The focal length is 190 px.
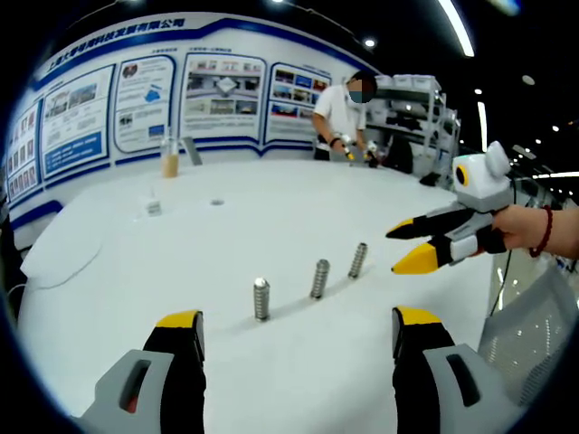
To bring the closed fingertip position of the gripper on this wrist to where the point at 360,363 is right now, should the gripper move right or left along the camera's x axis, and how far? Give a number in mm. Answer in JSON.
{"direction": "right", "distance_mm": 64}

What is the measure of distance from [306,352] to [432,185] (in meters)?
1.555

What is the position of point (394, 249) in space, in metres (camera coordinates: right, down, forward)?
(0.207, 0.056, 0.355)

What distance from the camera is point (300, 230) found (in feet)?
1.283

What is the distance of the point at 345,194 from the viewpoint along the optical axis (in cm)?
64.5

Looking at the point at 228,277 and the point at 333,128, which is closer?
the point at 228,277

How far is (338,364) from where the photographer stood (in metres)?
0.149

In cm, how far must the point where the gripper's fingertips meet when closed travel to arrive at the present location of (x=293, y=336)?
9.0

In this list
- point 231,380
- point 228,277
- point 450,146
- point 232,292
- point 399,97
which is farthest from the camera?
point 450,146

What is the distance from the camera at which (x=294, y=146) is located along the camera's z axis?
97.86 inches

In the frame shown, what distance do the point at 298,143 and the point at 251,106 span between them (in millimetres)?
854

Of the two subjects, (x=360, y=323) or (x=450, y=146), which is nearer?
(x=360, y=323)

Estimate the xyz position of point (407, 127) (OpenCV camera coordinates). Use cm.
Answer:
(136.0, -113.7, 180.7)

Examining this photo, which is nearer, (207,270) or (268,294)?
(268,294)

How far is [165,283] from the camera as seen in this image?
8.41 inches

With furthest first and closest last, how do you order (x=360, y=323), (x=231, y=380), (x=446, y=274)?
(x=446, y=274) > (x=360, y=323) > (x=231, y=380)

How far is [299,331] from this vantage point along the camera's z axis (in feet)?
0.610

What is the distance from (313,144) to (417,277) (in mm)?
2655

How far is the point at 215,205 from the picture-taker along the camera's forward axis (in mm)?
459

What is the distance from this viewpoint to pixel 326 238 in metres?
0.372

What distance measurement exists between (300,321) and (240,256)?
0.146 metres

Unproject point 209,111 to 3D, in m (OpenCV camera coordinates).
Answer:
(-0.916, -1.190, 1.682)

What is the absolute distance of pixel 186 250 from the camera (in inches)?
11.32

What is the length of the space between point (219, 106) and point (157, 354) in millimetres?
2252

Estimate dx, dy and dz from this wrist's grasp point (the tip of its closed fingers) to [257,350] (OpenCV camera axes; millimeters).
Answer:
(-40, 71, 43)

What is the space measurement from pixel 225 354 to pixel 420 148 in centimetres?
384.3

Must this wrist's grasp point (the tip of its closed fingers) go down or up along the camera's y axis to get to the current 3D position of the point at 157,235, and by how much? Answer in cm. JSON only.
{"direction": "up", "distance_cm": 3.1}
